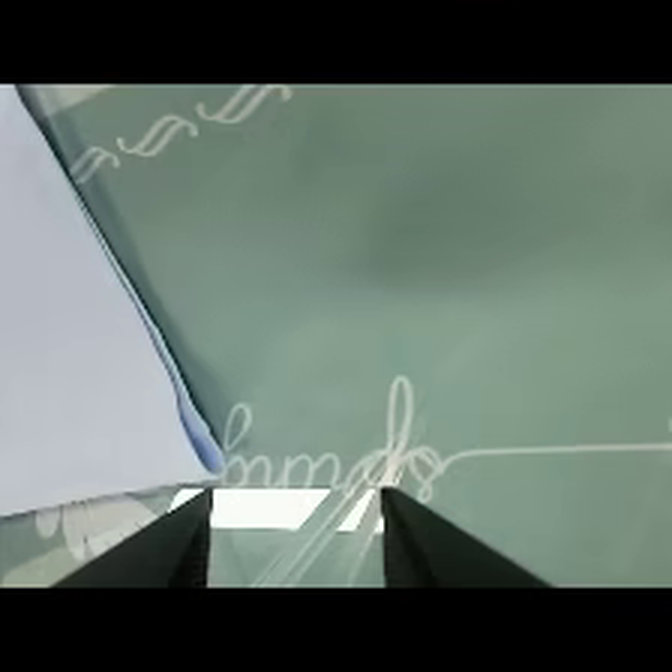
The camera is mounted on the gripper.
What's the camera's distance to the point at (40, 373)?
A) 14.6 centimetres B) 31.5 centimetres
B
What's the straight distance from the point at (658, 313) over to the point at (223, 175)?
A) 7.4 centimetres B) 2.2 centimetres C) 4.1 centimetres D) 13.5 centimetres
D
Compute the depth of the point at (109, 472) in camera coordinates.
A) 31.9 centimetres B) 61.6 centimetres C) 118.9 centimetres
A
